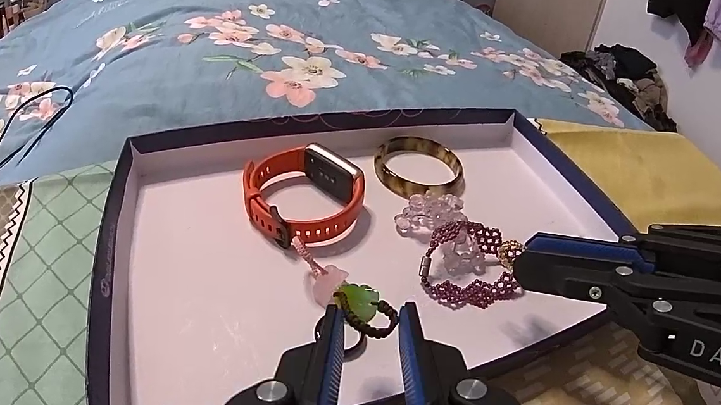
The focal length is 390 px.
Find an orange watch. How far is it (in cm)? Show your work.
Position in the image: (324, 167)
Opposite edges: (246, 210), (364, 181)
Span in the image = √((364 − 246)² + (210 − 181)²) = 122 px
Physical span ≈ 6.7 cm
Depth = focal length × physical span ÷ span in the image = 390 × 6.7 ÷ 122 = 21.4 cm
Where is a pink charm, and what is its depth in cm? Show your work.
Position in the image: (324, 278)
Opposite edges: (315, 300), (338, 268)
Span in the image = √((338 − 315)² + (300 − 268)²) = 39 px
Physical span ≈ 1.9 cm
Depth = focal length × physical span ÷ span in the image = 390 × 1.9 ÷ 39 = 19.0 cm
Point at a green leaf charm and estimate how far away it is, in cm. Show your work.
Position in the image: (363, 299)
Opposite edges: (342, 285), (376, 312)
Span in the image = √((376 − 342)² + (312 − 285)²) = 43 px
Physical span ≈ 1.5 cm
Depth = focal length × physical span ÷ span in the image = 390 × 1.5 ÷ 43 = 13.6 cm
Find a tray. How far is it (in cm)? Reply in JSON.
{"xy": [197, 304], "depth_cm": 17.0}
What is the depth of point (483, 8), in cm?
235.3
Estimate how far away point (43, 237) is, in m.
0.18
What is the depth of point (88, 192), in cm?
21.1
